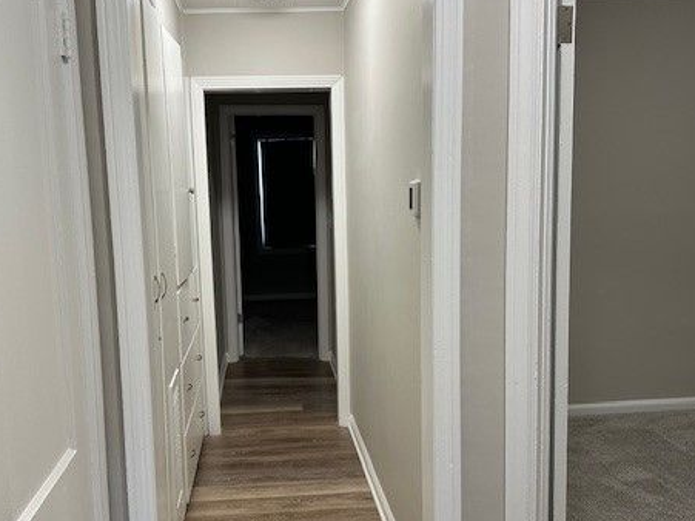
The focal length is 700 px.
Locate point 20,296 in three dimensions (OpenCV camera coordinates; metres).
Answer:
(-0.55, 0.06, 1.13)

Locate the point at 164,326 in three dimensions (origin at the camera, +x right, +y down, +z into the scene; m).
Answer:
(-0.67, 0.24, 2.50)

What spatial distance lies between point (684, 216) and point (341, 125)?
2053 millimetres

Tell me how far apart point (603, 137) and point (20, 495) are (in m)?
3.69

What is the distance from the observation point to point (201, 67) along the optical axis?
383 cm

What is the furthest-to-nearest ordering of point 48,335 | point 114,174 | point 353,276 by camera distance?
point 353,276
point 114,174
point 48,335

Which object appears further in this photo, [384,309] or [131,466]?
[384,309]

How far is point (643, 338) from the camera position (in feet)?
13.9

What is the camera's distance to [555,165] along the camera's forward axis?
5.41 feet

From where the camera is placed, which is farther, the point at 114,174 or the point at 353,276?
the point at 353,276

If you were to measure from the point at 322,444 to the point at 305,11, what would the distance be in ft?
7.86

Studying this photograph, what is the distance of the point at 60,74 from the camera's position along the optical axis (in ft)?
4.56

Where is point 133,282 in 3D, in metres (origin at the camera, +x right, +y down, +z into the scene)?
(-0.49, 0.05, 1.57)

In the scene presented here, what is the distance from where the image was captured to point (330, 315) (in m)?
5.55

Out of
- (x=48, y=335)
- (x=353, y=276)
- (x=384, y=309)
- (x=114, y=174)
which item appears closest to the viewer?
(x=48, y=335)

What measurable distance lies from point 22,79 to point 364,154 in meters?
2.24

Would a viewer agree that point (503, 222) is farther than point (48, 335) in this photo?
Yes

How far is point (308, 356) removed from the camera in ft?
18.8

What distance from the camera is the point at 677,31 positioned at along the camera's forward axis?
4031mm

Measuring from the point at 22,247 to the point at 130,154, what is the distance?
0.46 m

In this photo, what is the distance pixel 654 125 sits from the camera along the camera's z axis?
407cm

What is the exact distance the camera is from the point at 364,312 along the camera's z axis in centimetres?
353

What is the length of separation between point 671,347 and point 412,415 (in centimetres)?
247
